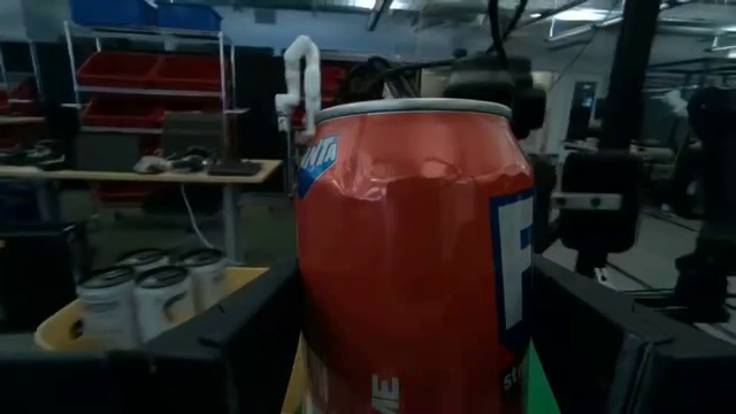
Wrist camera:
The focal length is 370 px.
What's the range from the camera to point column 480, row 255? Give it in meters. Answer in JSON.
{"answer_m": 0.079}
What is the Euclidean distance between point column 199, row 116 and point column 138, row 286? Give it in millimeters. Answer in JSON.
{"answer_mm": 2928}
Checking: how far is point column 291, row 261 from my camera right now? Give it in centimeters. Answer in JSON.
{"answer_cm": 10.1}
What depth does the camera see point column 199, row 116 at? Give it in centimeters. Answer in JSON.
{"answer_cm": 296.6}
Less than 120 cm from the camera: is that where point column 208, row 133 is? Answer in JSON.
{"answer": false}
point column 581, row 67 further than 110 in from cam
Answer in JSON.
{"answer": true}
